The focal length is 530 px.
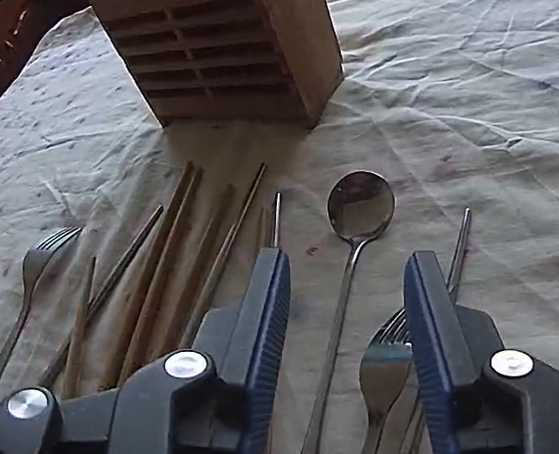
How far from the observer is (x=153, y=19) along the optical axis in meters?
0.325

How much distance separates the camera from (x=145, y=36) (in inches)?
13.48

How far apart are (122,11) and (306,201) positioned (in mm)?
183

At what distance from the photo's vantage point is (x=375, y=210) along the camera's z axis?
25.5 centimetres

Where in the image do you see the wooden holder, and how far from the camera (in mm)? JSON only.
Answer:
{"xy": [219, 28], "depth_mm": 308}

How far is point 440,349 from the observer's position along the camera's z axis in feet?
0.294

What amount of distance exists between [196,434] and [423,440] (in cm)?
13.1

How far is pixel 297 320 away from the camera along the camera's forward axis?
0.243 metres

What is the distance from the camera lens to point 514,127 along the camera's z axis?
26.7 cm

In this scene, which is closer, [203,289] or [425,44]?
[203,289]

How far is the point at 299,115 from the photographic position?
336mm

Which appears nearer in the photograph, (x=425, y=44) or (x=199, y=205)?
(x=199, y=205)

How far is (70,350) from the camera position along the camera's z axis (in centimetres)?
27.1

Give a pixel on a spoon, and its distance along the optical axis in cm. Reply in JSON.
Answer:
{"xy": [357, 237], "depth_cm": 25.9}

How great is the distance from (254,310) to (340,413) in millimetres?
118

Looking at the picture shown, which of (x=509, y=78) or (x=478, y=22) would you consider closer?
(x=509, y=78)

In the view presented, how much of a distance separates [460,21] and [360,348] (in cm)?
26.6

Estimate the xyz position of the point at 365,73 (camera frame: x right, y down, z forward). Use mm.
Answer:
(60, -107, 357)

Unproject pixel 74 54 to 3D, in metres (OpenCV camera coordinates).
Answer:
(-0.271, -0.212, 0.631)
